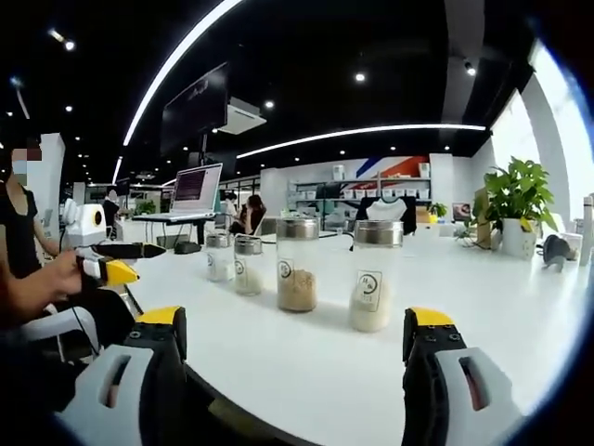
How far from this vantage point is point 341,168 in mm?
5278

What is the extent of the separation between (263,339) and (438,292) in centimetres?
28.6

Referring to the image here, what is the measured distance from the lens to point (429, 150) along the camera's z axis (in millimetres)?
4026

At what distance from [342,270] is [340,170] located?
206.31 inches

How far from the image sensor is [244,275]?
0.281m

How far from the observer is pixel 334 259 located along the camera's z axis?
0.526 metres

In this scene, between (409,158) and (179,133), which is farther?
(409,158)

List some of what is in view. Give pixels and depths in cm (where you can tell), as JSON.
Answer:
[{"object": "potted plant", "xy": [519, 200]}, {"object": "laptop", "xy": [195, 190], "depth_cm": 87.1}]

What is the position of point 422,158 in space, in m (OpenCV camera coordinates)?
(3.358, -1.697, 4.187)

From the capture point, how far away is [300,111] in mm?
3511

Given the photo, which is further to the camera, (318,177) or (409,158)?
(318,177)

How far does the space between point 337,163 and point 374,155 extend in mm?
1138

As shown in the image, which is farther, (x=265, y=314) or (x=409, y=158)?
(x=409, y=158)

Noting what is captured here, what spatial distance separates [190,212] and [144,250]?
59.8cm

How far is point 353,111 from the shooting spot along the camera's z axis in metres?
3.376

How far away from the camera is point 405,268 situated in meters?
0.410

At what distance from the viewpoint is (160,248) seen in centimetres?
29.2

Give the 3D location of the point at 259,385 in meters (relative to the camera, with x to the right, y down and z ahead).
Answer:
(-0.027, 0.123, 0.109)
